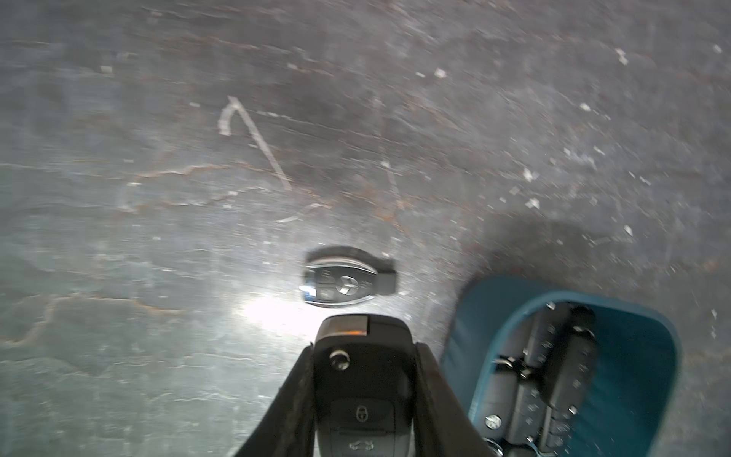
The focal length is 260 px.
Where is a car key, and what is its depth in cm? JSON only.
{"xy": [343, 281], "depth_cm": 19.1}
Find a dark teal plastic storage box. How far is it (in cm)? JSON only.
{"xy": [618, 421], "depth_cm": 21.5}
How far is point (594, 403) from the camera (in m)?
0.233
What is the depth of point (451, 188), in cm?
21.3
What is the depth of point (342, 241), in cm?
20.3
